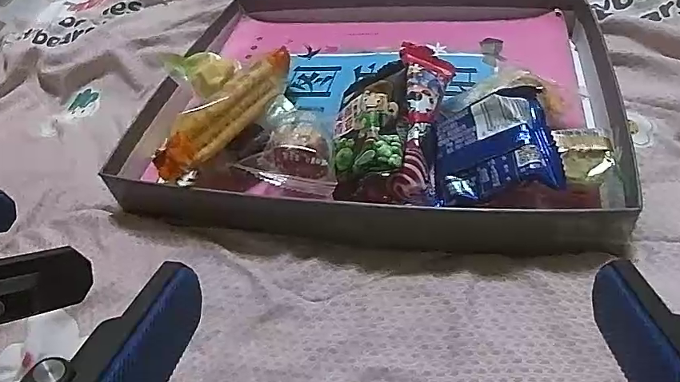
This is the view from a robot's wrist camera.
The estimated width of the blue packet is 5.9 cm.
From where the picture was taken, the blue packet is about 23.4 cm away.
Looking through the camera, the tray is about 22.3 cm away.
